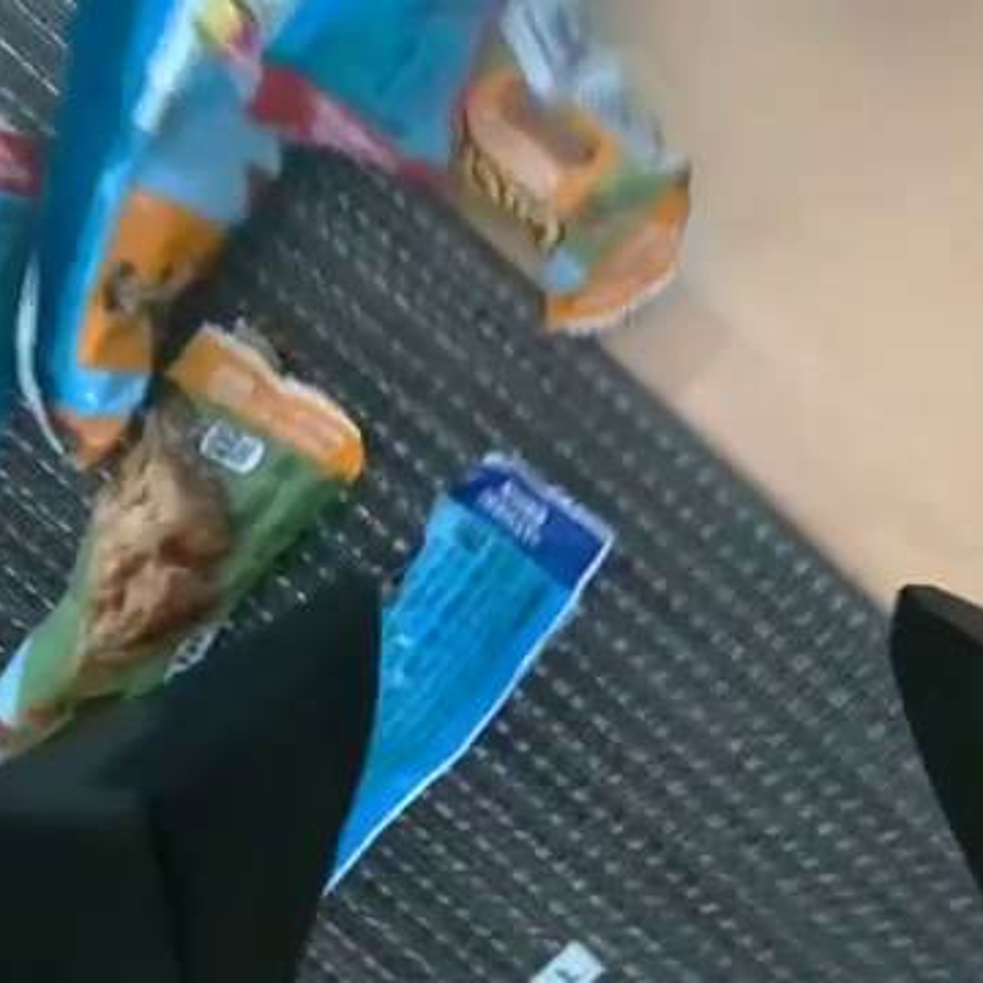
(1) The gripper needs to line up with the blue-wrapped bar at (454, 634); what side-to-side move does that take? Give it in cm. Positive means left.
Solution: 2.9
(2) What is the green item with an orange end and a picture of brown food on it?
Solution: A snack packet
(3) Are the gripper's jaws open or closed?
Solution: The jaws are open, with a wide gap between them.
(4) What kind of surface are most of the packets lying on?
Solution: They are on a dark grey woven surface with a pattern of light flecks.
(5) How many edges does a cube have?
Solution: Twelve edges
